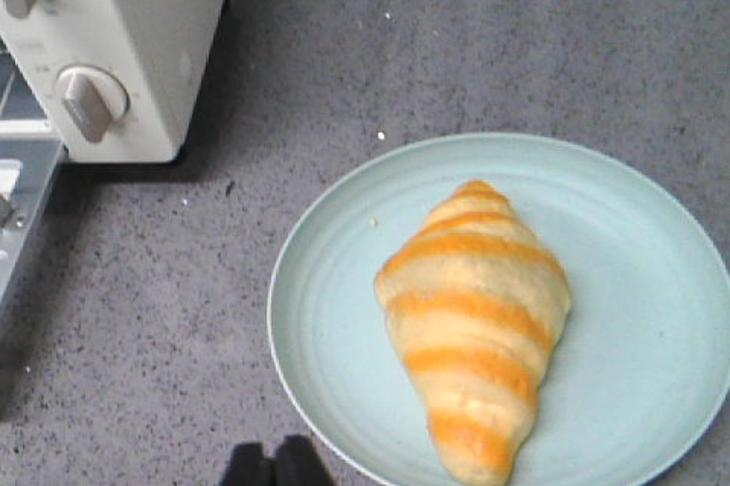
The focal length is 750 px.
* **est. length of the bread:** 11 cm
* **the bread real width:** 8 cm
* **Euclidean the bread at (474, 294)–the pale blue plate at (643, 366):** 8 cm
